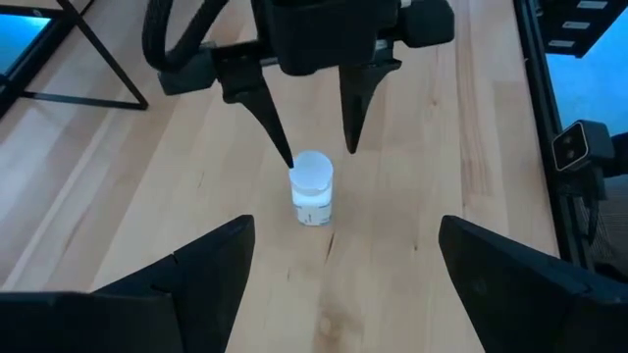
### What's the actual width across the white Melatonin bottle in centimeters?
Roughly 3.7 cm.

